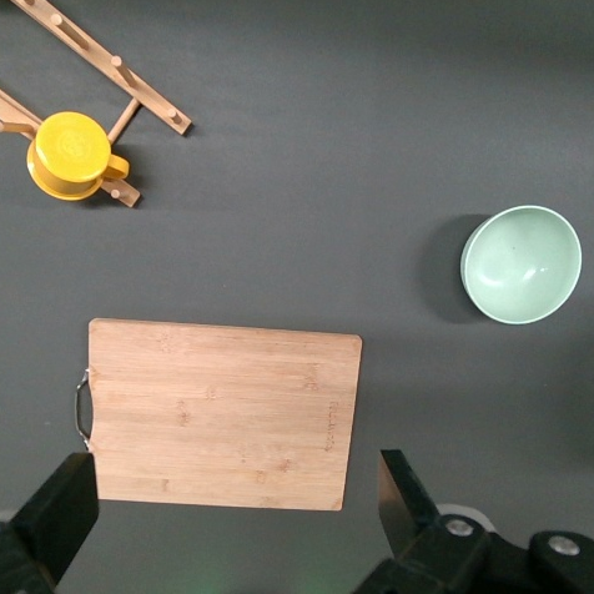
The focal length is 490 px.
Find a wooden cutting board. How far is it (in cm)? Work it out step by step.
Position in the image: (214, 413)
Edge pixels: (94, 408), (351, 424)
Span in the image = sqrt((351 - 94)^2 + (424 - 408)^2) = 257 px
Actual span: about 32.2 cm
Depth = focal length * actual span / span in the image = 490 * 32.2 / 257 = 61.4 cm
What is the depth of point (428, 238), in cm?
58.4
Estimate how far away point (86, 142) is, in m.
0.456
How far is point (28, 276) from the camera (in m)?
0.576
